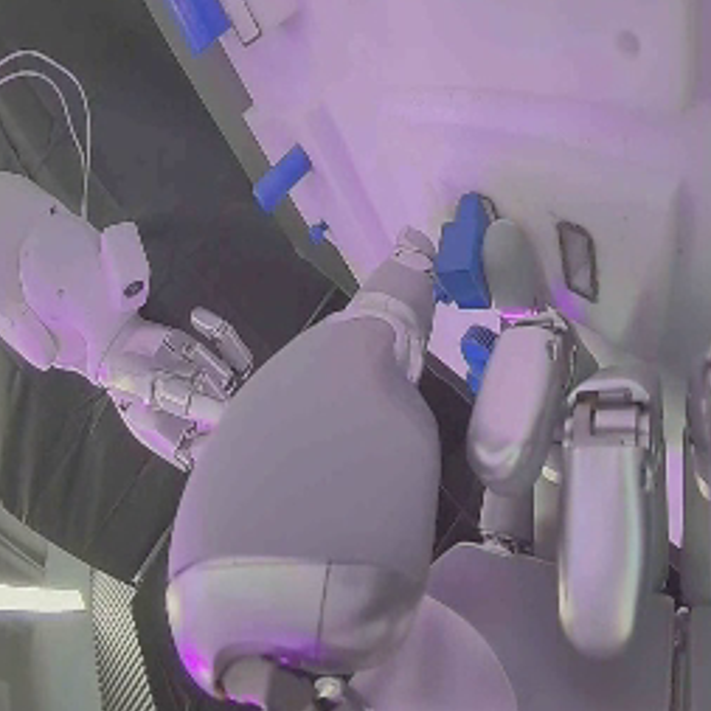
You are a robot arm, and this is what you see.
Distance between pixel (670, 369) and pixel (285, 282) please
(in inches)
45.5 in

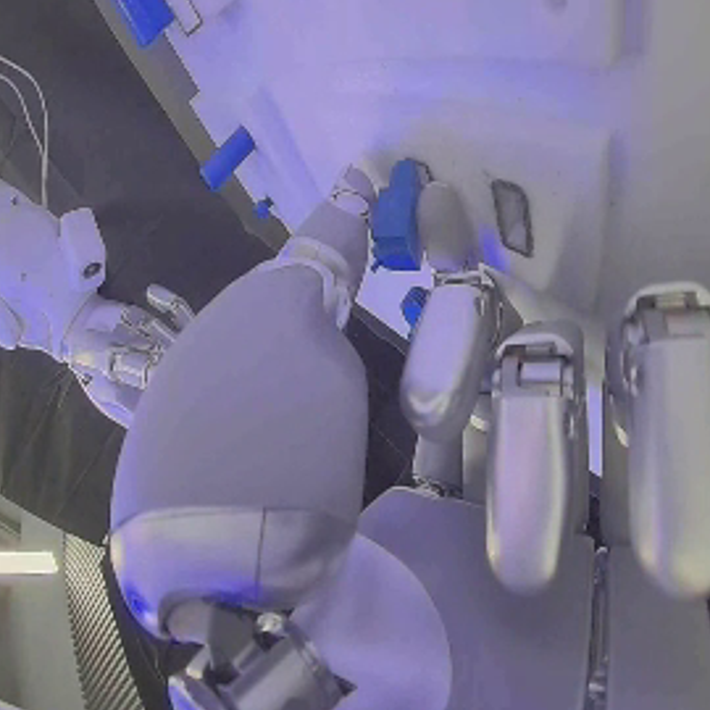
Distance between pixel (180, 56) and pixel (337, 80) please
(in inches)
9.2 in

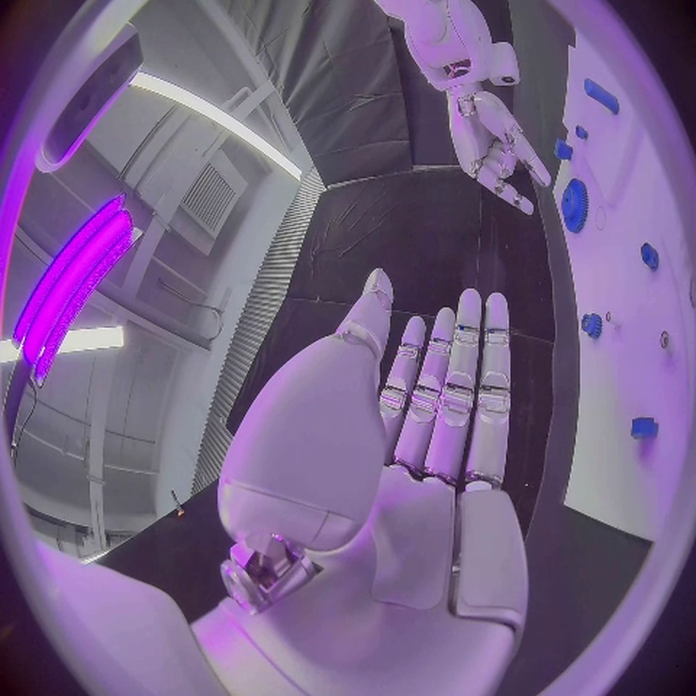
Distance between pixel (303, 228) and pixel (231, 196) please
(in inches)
37.0 in

